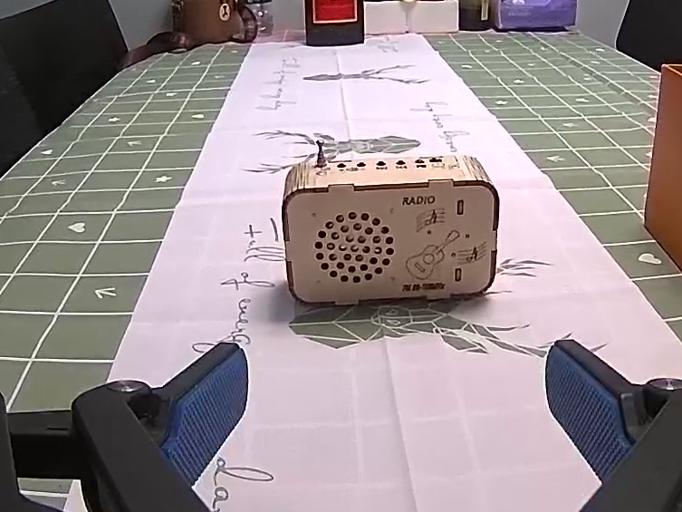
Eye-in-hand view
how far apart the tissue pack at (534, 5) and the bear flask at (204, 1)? Best guess: 584 mm.
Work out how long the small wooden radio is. Somewhere around 116 mm.
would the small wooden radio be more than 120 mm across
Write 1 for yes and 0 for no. 0
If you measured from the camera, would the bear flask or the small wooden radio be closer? Going with the small wooden radio.
